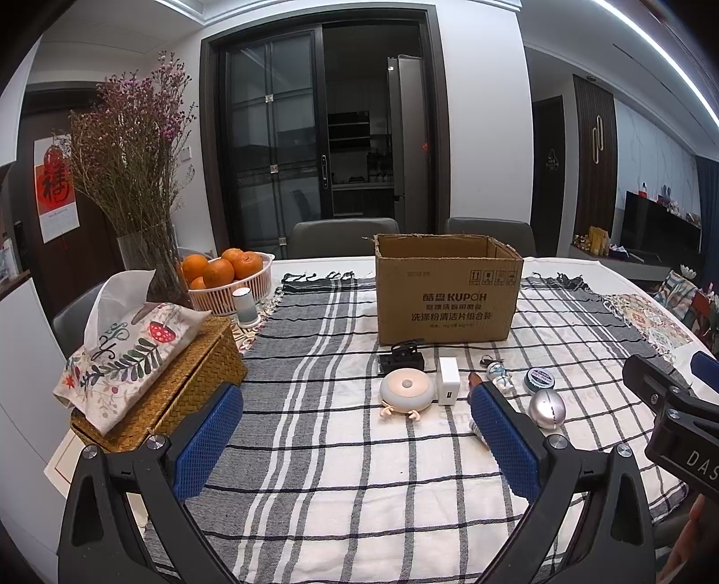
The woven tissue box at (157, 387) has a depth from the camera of 247 mm.
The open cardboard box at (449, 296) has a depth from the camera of 400 mm.
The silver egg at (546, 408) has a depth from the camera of 269 mm.
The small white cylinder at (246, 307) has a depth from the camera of 521 mm.
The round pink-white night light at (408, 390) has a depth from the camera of 324 mm.
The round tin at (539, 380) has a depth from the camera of 322 mm.
